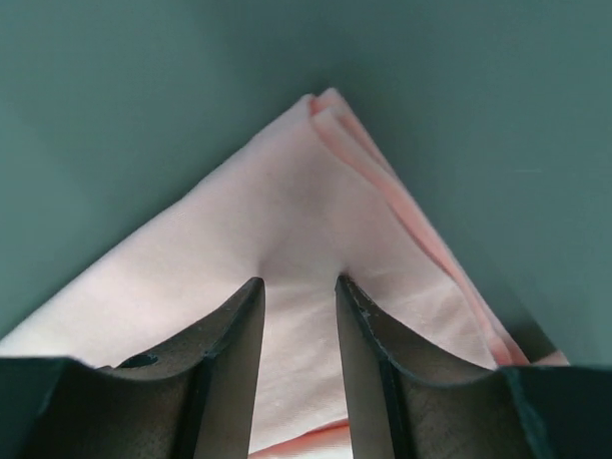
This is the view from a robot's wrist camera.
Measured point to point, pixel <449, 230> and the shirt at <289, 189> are 5.6 cm apart.
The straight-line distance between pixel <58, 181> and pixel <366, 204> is 13.0 cm.
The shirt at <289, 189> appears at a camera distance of 13.5 cm.
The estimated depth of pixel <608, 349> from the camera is 13.7 cm.
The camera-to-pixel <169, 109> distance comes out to 14.2 cm.
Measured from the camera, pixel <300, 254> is 14.5 cm away.
